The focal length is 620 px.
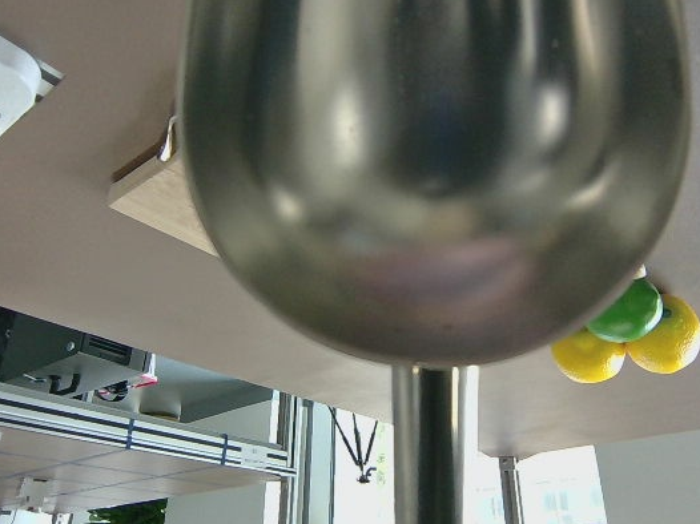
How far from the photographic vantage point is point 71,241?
472 millimetres

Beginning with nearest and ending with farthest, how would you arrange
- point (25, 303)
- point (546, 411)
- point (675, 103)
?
point (675, 103) < point (25, 303) < point (546, 411)

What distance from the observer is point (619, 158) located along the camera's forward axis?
0.12 metres

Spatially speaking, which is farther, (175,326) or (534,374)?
(534,374)

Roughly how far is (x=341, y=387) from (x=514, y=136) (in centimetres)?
69.8

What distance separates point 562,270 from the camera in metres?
0.12

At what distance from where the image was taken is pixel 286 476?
4.940ft

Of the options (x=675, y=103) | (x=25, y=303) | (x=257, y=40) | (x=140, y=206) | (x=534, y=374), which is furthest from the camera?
(x=534, y=374)

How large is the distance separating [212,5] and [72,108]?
0.905 feet

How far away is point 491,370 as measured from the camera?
73.0cm

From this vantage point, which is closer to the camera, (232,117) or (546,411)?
(232,117)

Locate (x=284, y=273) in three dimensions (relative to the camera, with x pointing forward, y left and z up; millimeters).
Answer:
(115, 12, -2)

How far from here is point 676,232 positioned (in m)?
0.45

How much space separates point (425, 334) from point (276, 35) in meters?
0.06

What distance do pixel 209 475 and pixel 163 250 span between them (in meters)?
1.14

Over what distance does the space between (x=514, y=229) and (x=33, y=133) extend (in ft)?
1.10

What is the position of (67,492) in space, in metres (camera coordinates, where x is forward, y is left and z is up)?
(1.709, 0.763, -0.624)

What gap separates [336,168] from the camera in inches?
4.38

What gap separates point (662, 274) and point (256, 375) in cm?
45.9

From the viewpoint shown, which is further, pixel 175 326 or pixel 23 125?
pixel 175 326

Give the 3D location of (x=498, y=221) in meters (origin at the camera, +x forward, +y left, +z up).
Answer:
(0.116, -0.028, 0.008)

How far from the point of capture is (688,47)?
0.30 metres

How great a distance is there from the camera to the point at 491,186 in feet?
0.38
